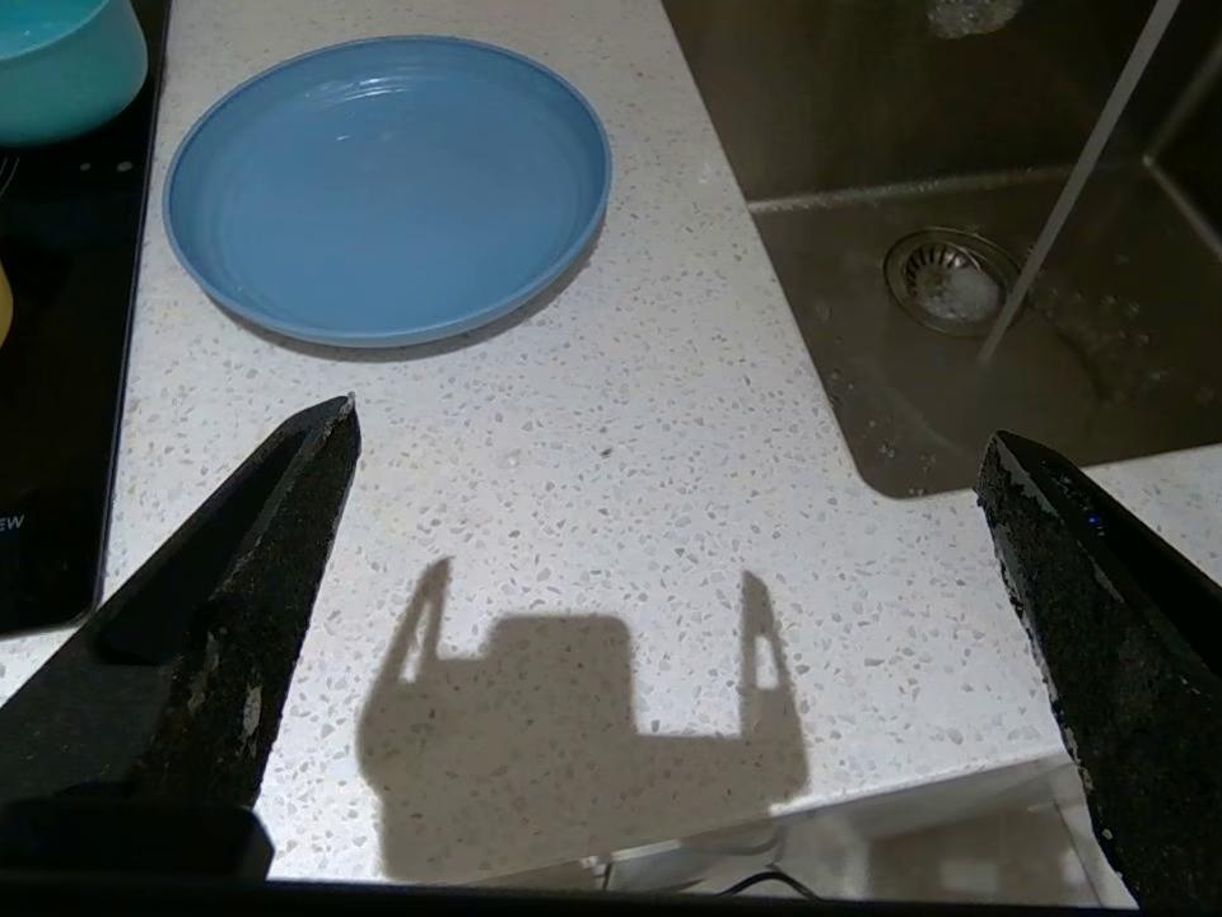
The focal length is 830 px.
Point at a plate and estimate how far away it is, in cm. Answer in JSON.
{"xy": [388, 189], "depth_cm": 40.2}
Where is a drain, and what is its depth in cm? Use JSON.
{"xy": [948, 269], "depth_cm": 71.0}
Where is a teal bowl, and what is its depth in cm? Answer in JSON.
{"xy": [21, 71], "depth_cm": 37.0}
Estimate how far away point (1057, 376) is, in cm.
65.5
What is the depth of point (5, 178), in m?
0.40
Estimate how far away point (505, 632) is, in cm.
29.2
